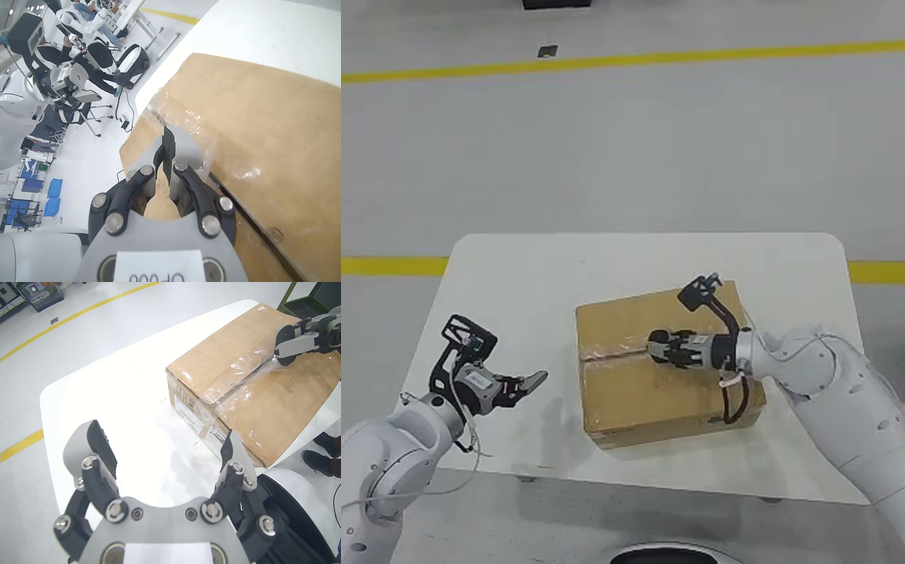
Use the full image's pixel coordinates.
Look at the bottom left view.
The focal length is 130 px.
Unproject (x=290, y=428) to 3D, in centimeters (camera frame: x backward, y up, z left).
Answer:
(-19.1, -0.7, -20.0)

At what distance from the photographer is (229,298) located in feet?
4.676

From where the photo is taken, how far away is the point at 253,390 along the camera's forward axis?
21.3cm

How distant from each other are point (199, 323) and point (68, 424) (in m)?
0.618

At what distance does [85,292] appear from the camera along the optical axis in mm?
1736

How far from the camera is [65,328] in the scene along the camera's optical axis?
1513 mm

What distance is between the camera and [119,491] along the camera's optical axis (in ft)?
1.126

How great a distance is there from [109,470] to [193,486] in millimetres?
299

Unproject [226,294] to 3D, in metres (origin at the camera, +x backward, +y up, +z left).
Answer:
(-1.458, 1.615, -0.769)

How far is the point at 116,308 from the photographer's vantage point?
153.1cm

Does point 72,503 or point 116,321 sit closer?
point 72,503

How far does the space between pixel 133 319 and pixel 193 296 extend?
80.2cm

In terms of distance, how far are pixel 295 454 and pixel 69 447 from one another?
1.296 m

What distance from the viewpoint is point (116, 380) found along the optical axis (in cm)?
45.1

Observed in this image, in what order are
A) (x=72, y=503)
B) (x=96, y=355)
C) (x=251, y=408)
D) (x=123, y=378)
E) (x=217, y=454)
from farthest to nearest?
1. (x=96, y=355)
2. (x=123, y=378)
3. (x=217, y=454)
4. (x=251, y=408)
5. (x=72, y=503)

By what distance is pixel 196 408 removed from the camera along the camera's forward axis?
247mm

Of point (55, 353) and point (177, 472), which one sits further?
point (55, 353)
